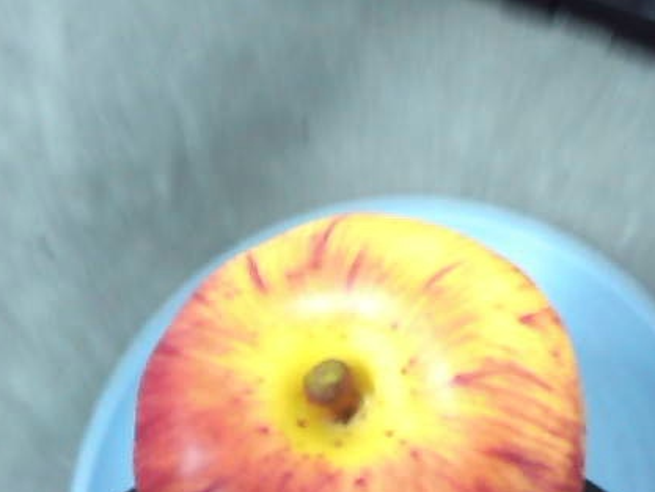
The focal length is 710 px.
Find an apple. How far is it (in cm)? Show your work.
Position in the image: (362, 409)
Endpoints: (135, 432), (581, 444)
Apparent span = sqrt((581 - 135)^2 + (444 - 432)^2) = 446 px
Real span ≈ 6.1 cm
Depth = focal length * real span / apparent span = 710 * 6.1 / 446 = 9.7 cm
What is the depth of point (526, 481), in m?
0.091
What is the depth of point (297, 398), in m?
0.097
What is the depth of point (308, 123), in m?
0.299
